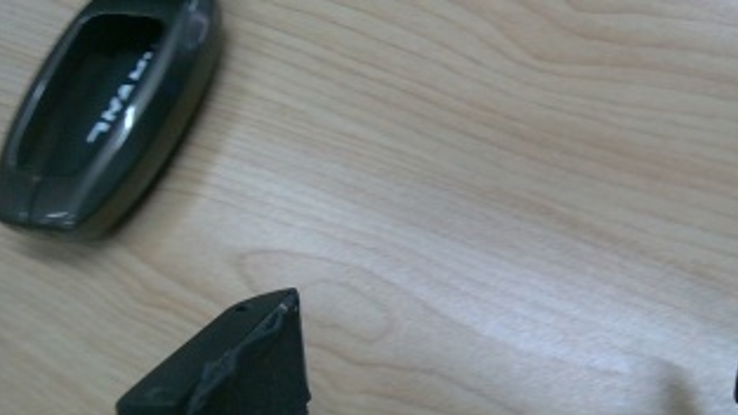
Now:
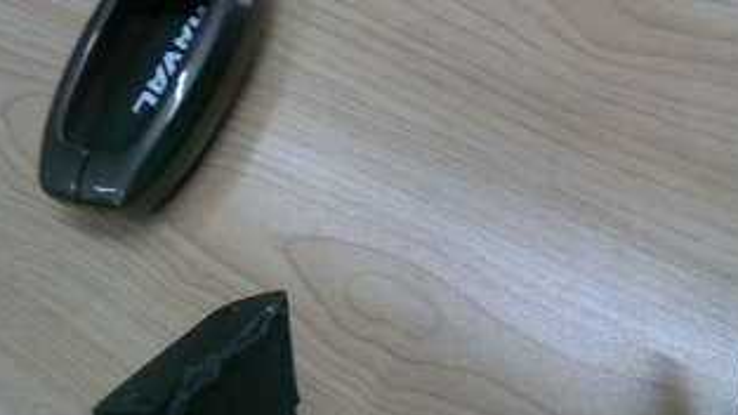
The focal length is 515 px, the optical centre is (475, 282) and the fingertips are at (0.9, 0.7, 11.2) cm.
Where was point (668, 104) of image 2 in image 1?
[607, 107]
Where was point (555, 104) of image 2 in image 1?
[497, 113]
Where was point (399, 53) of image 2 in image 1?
[347, 76]
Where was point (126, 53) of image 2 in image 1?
[83, 89]
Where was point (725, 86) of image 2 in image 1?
[661, 88]
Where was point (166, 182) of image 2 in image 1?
[118, 205]
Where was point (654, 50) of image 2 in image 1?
[590, 59]
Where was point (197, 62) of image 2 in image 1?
[148, 91]
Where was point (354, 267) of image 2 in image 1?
[305, 277]
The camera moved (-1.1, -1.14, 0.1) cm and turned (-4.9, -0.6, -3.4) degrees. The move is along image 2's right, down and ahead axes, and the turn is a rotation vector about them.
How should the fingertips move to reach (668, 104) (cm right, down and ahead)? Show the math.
In image 1: (607, 107)
Lens distortion: small
With the camera's turn undone = (607, 107) rotated by (4.9, 0.6, 3.4) degrees = (629, 64)
Parallax in y = 64 - 104 = -40 px
Pixels from centre = 64 - 282 = -218 px
Depth = (focal length * move down - pixels from centre * move ahead) / parallax = (515 * (-1.14) - (-218) * 0.1) / (-40) = (-587.1 - (-21.8)) / (-40) = -565.3 / (-40) = 14.1 cm
Right of the camera = (x - centre x) * depth / focal length = (668 - 475) * 14.1 / 515 = 5.3 cm
Down from the camera = (y - centre y) * depth / focal length = (104 - 282) * 14.1 / 515 = -4.9 cm
Offset = (right, down, depth) - fingertips = (5.3, -4.9, 14.1) - (0.9, 0.7, 11.2) = (4.4, -5.6, 2.9) cm
Is that point where the fingertips would close? no
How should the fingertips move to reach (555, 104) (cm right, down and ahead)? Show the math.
In image 1: (497, 113)
Lens distortion: small
With the camera's turn undone = (497, 113) rotated by (4.9, 0.6, 3.4) degrees = (515, 64)
Parallax in x = 515 - 555 = -40 px
Pixels from centre = 515 - 475 = 40 px
Depth = (focal length * move right - pixels from centre * move ahead) / parallax = (515 * (-1.1) - 40 * 0.1) / (-40) = (-566.5 - 4) / (-40) = -570.5 / (-40) = 14.3 cm
Right of the camera = (x - centre x) * depth / focal length = (555 - 475) * 14.3 / 515 = 2.2 cm
Down from the camera = (y - centre y) * depth / focal length = (104 - 282) * 14.3 / 515 = -4.9 cm
Offset = (right, down, depth) - fingertips = (2.2, -4.9, 14.3) - (0.9, 0.7, 11.2) = (1.3, -5.6, 3.1) cm
Is that point where the fingertips would close? no
